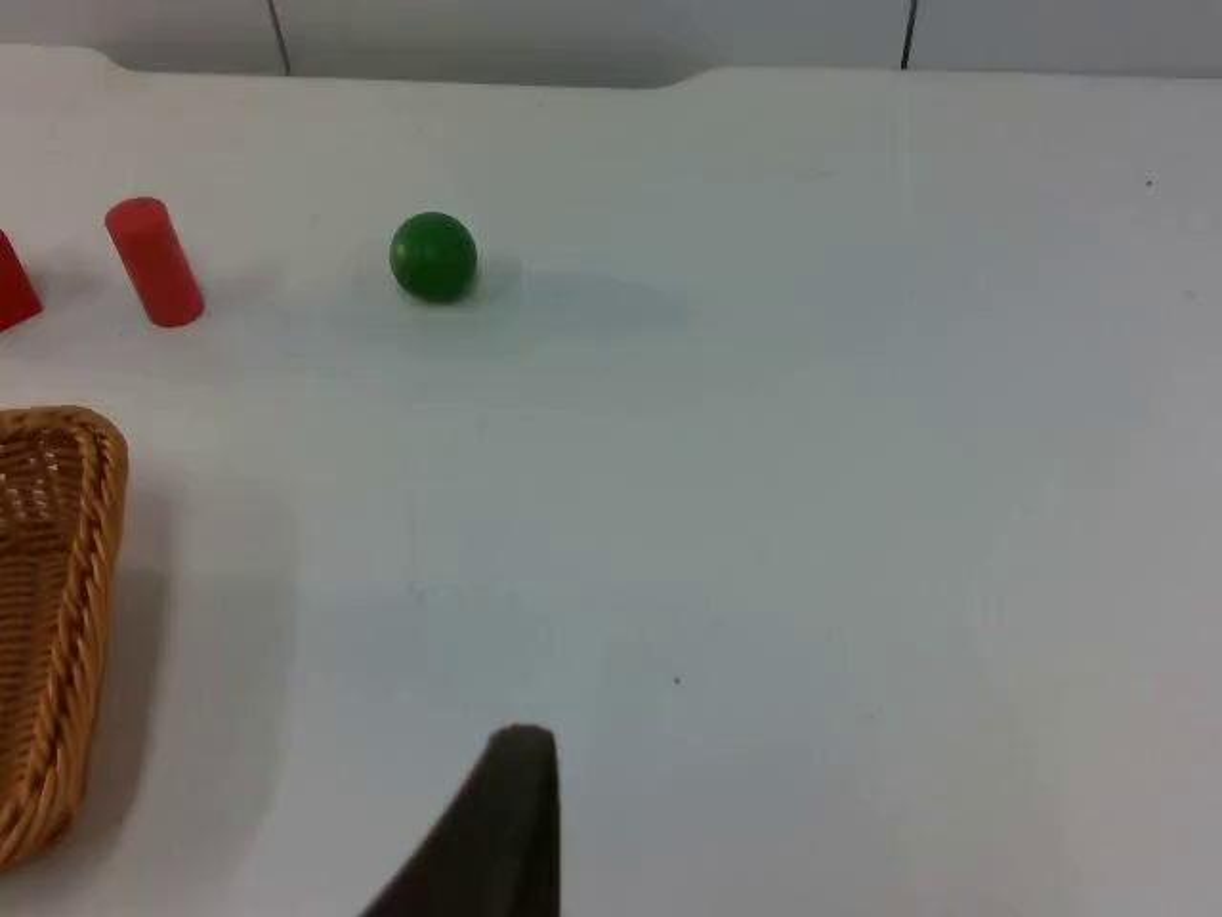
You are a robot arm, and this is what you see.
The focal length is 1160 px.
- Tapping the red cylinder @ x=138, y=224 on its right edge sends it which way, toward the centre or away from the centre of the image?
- Away from the centre.
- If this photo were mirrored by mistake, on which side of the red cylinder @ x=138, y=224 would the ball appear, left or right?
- Left.
